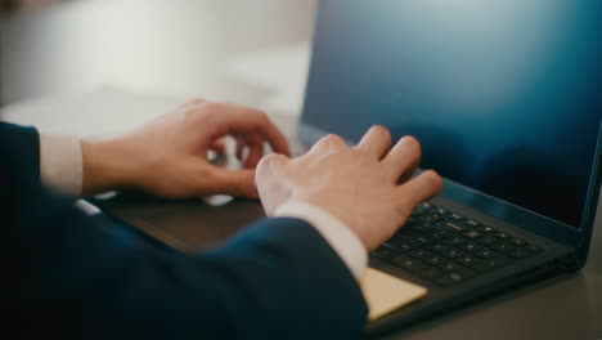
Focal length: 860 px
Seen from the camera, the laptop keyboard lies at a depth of 61.9 centimeters.
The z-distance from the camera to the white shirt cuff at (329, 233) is 54.5 centimeters.
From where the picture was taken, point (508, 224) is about 66.6 centimeters away.
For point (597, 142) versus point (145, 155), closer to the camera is point (597, 142).
